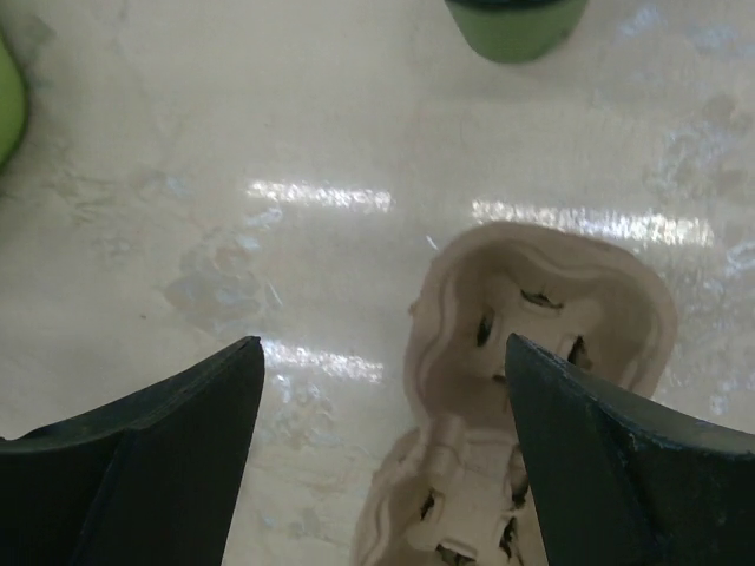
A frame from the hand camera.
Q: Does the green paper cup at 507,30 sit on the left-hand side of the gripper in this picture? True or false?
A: false
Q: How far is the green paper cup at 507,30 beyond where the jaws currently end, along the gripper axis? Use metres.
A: 0.134
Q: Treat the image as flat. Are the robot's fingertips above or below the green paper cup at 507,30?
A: below
